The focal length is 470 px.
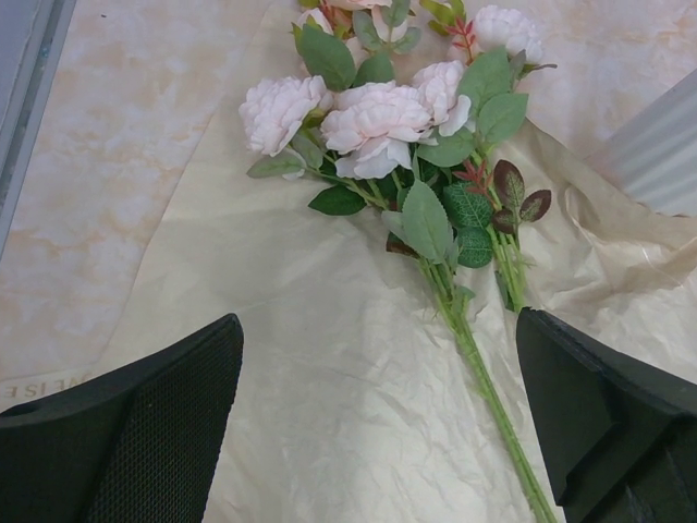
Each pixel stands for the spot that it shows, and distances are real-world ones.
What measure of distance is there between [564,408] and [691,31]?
482 millimetres

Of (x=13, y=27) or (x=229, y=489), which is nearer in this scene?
(x=229, y=489)

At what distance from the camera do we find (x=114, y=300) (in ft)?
1.14

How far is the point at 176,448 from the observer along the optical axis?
10.2cm

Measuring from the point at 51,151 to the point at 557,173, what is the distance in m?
0.39

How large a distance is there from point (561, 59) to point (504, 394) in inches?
11.65

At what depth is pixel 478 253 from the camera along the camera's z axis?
34.4cm

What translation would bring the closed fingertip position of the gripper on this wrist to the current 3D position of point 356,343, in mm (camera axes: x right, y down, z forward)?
(-5, 41, 195)

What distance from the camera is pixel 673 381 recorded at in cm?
8.5

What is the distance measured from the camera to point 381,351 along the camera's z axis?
0.34m

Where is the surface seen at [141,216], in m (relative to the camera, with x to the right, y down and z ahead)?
(-0.153, -0.034, 0.361)

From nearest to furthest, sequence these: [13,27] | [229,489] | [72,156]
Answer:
[229,489], [72,156], [13,27]

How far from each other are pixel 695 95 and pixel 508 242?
0.489 feet

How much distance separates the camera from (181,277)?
1.148 ft

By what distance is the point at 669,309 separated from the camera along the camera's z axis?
32.7 cm

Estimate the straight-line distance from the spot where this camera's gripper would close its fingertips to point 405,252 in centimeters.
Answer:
19.7

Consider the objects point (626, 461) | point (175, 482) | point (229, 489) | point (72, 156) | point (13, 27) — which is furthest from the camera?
point (13, 27)

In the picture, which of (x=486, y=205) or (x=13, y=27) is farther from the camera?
(x=13, y=27)

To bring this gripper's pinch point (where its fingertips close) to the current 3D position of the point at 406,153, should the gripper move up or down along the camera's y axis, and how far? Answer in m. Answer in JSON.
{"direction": "up", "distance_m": 0.091}

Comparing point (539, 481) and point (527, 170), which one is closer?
point (539, 481)

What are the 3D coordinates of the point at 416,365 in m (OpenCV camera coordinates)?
(0.050, 0.076, 0.340)

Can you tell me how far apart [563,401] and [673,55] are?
1.481 ft

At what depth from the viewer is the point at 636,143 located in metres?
0.29

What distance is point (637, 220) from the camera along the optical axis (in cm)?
32.0

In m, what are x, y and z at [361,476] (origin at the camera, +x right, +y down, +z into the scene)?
(0.009, 0.150, 0.326)

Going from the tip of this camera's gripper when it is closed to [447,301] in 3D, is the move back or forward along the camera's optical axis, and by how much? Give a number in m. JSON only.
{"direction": "forward", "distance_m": 0.182}

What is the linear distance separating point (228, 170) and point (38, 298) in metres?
0.16
